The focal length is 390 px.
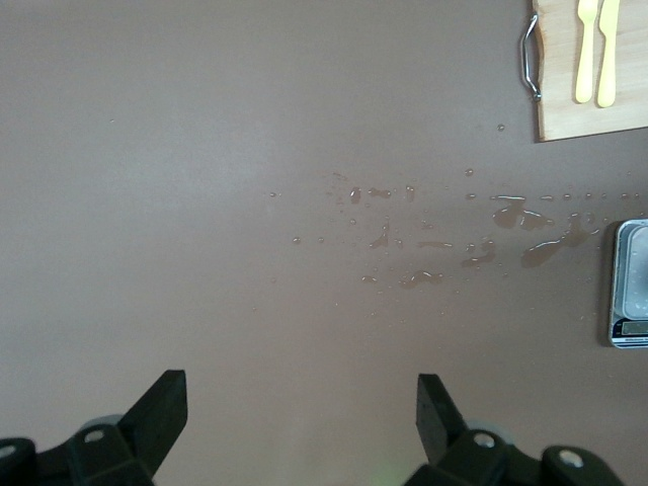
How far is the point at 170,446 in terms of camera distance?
0.14 m

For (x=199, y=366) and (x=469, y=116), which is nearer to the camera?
(x=469, y=116)

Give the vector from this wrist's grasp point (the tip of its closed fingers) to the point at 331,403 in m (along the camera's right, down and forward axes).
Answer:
(0.018, 0.201, 0.496)

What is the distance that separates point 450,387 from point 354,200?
34.8 centimetres

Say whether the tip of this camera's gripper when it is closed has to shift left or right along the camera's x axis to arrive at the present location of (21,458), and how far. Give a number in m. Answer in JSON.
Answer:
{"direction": "left", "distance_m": 0.065}

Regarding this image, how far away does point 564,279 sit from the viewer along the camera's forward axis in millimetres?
616

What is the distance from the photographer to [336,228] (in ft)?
2.00

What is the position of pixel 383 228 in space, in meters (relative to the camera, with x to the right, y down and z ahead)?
(0.087, -0.029, 0.608)

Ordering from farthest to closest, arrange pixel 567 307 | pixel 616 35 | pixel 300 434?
pixel 300 434
pixel 567 307
pixel 616 35

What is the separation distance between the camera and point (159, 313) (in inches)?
25.20

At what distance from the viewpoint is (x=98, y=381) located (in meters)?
0.66

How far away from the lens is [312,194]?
0.60m

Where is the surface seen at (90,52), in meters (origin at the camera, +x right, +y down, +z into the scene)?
(-0.347, -0.287, 0.571)

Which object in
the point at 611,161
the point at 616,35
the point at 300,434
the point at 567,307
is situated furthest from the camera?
the point at 300,434

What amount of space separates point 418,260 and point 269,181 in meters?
0.26

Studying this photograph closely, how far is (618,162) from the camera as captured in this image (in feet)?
1.91

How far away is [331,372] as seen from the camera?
2.137 ft

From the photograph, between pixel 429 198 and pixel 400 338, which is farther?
pixel 400 338

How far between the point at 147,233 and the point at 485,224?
52.8 cm

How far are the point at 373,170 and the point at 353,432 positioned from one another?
441 millimetres

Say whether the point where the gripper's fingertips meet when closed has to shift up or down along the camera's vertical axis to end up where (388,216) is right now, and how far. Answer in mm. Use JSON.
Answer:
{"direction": "up", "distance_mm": 110}

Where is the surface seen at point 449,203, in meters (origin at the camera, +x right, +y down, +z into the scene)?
(0.186, -0.068, 0.599)

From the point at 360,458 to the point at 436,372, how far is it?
0.20 metres

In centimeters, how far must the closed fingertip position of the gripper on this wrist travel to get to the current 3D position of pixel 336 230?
45.5

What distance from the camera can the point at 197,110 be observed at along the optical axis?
58.3cm

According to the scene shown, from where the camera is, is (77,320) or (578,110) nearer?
(578,110)

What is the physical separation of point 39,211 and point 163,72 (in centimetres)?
29.5
